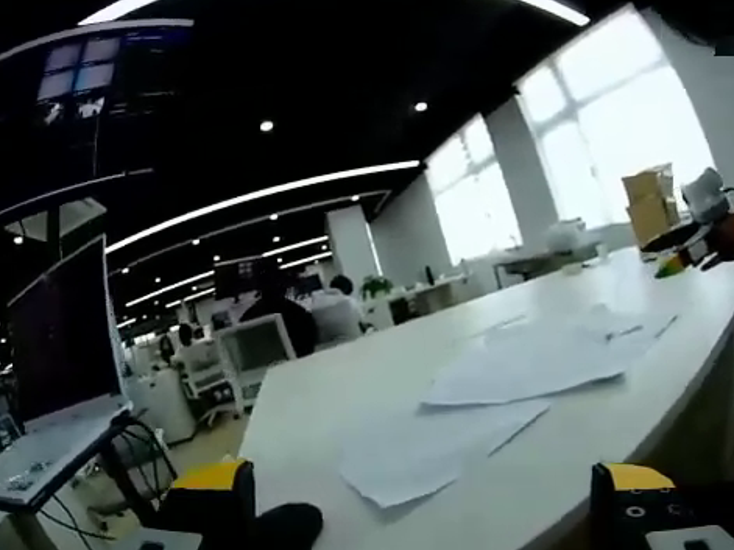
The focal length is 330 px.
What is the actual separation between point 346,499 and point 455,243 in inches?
191.92

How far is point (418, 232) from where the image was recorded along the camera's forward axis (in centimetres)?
585.8

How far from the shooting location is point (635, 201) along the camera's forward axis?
4.383 feet

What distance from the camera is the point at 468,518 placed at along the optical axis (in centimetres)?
19.4

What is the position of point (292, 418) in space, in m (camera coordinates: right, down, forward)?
(-0.148, 0.262, 0.565)

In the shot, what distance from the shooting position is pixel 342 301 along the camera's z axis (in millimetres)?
2705

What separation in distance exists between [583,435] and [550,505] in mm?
100

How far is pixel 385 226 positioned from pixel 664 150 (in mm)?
5172

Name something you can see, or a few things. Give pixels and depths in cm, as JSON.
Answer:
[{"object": "cardboard box", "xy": [649, 204], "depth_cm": 126.2}, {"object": "table", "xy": [356, 547], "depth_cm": 19.5}, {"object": "black mouse", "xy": [285, 539], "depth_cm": 19.8}]

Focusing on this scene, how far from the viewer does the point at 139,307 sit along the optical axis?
16.276 feet

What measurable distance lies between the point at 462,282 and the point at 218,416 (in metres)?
3.368

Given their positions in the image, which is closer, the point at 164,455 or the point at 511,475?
the point at 511,475

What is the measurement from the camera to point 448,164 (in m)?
4.551

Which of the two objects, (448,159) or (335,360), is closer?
(335,360)

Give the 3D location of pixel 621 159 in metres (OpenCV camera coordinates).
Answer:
(2.030, -1.050, 2.002)

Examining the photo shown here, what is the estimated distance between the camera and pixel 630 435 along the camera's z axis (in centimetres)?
19.8

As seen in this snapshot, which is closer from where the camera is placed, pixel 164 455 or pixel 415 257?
pixel 164 455

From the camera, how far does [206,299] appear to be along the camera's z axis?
5.379 metres
